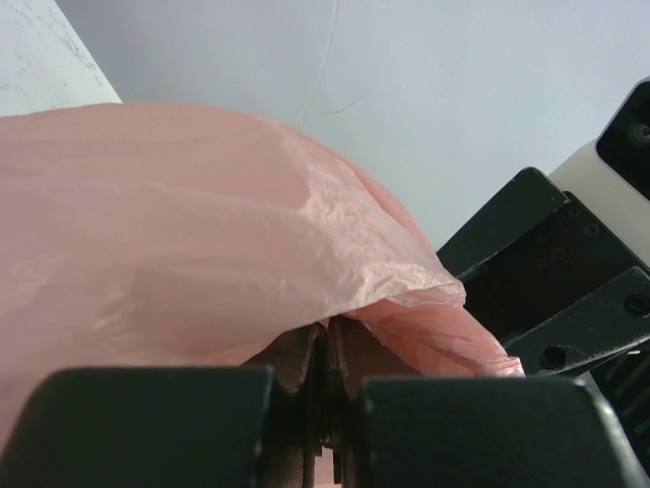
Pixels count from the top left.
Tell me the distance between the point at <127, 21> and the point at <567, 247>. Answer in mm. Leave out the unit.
511

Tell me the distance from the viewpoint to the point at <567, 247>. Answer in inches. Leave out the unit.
6

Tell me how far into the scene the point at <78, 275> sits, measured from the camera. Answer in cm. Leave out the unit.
11

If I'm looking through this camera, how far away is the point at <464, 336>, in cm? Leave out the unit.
11

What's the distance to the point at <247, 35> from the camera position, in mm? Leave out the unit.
480

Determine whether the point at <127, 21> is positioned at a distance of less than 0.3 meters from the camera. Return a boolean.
False

